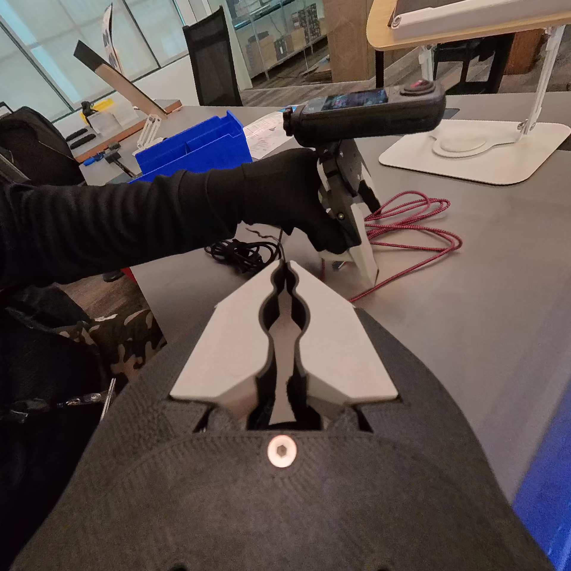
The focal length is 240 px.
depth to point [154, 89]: 3988 mm
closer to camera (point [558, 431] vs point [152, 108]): point [558, 431]
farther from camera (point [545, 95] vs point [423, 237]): point [545, 95]
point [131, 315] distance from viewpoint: 437 mm
